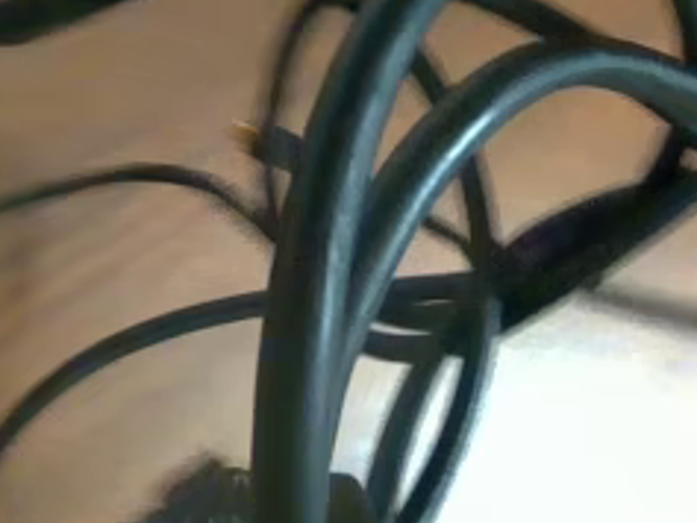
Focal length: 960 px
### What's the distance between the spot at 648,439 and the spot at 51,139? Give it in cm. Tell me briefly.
Straight-line distance, the spot at 648,439 to the spot at 51,139: 29.6cm.

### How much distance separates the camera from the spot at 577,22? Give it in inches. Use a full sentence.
Along the camera's viewing axis, the spot at 577,22 is 19.3in out.

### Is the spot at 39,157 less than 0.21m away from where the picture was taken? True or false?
False.

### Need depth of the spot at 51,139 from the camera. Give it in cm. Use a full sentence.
The distance from the camera to the spot at 51,139 is 33.7cm.

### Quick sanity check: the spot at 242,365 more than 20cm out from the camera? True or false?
True.

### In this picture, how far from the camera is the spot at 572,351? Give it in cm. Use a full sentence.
In camera coordinates, the spot at 572,351 has a depth of 43.9cm.

